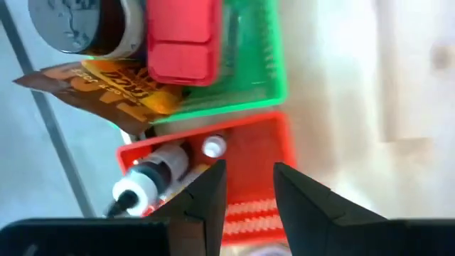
Operator: If this photo were placed immediately to the right of another photo, would the packet at (109, 88) be closer to the join than to this photo's outer edge?
Robot: yes
Operator: A scanner reads this picture one horizontal line at a time, beginning with the top line. Which of the packet at (109, 88) or the small bottle at (160, 169) does it reach first?
Robot: the packet
Operator: Which of the packet at (109, 88) or the small bottle at (160, 169) survives longer if the picture is cropped downward from its top?
Robot: the small bottle
Operator: From the camera's view, which way should the gripper move to reach the packet at (109, 88): right or left?
Robot: left
